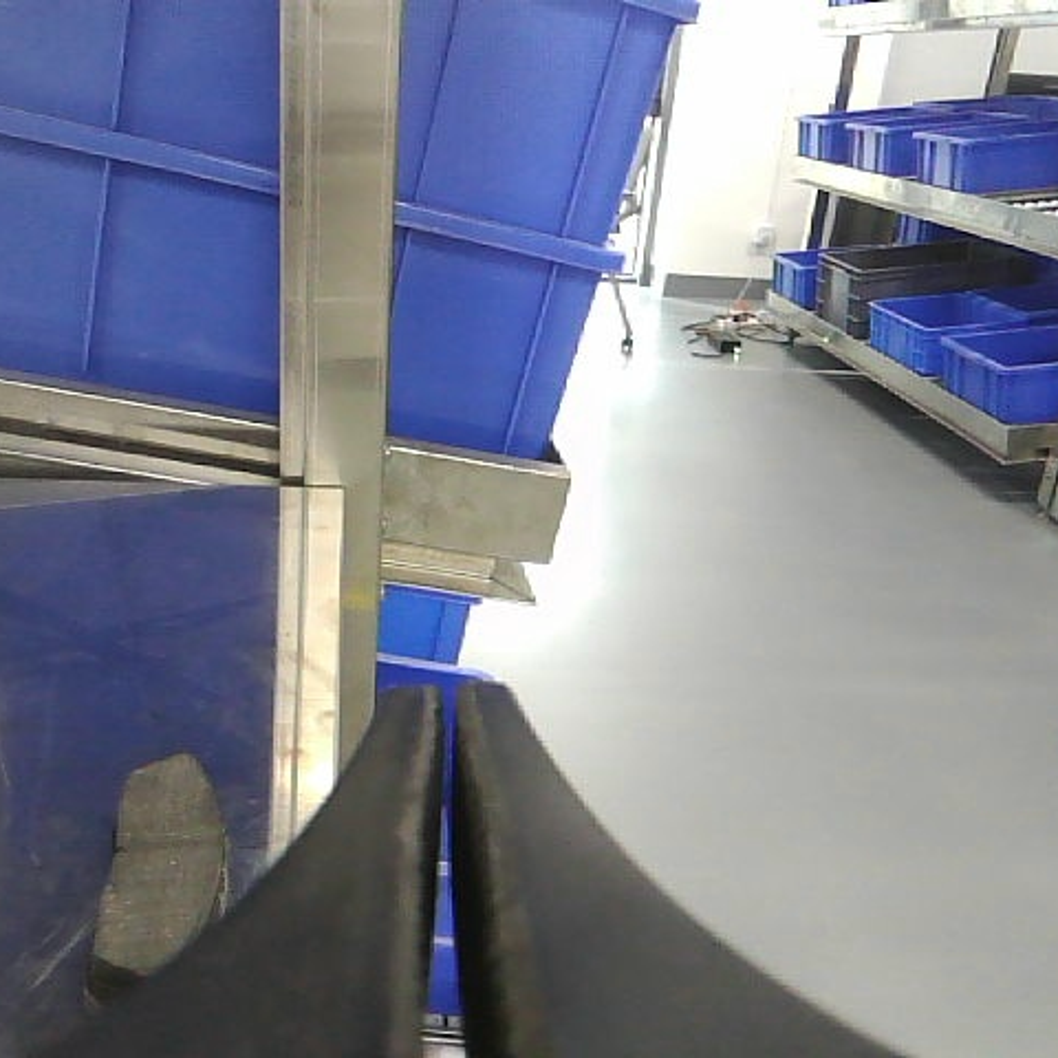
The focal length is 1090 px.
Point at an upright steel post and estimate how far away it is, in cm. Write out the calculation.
Position in the image: (340, 331)
Edge pixels: (278, 426), (384, 428)
Span in pixels = sqrt((384 - 278)**2 + (428 - 426)**2) = 106 px
True span ~ 6.4 cm
Distance = focal length * true span / span in pixels = 1090 * 6.4 / 106 = 65.8 cm
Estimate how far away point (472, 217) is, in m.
0.705
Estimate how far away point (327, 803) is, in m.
0.094
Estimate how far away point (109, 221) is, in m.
0.689
